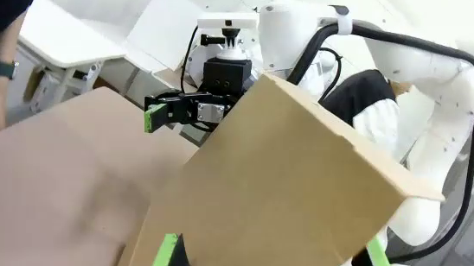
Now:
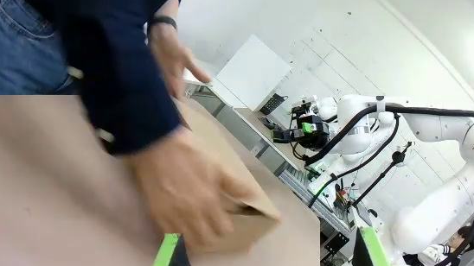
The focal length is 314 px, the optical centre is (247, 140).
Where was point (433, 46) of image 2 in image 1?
out of view
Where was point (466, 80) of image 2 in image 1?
[397, 9]
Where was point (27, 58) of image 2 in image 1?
out of view
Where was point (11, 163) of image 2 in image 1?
out of view
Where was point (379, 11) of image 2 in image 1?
out of view
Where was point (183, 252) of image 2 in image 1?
on the gripper
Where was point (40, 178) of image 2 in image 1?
out of view
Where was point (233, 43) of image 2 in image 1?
out of view
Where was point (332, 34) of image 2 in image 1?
out of view
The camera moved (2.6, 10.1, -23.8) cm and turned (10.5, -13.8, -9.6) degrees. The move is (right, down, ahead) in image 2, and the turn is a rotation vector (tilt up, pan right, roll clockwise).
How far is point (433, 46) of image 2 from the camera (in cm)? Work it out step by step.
Same point in image 1: out of view, so can't triangulate
Depth ≈ 289.8 cm
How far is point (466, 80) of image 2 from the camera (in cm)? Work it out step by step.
Same point in image 1: (397, 9)
Lens distortion: too large to triangulate
Depth ≈ 283.3 cm
